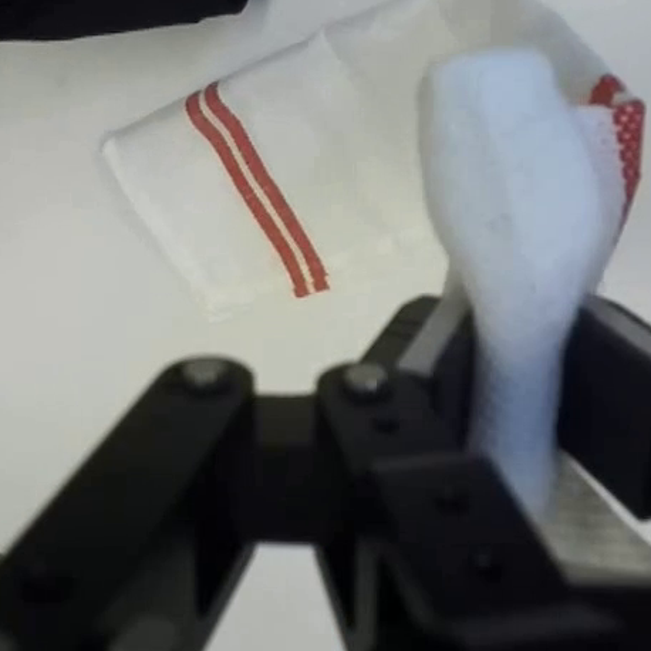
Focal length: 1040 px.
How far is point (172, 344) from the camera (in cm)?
69.9
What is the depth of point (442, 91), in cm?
16.4
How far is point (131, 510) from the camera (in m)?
0.10
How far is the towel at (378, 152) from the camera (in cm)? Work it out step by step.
Physical size ≈ 14.4 cm
Edges: (341, 21), (411, 264)
Size in pixels = √((411 − 341)² + (264 − 21)²) = 253 px
Distance from the camera = focal length × physical size ÷ size in pixels = 1040 × 14.4 ÷ 253 = 59.2 cm
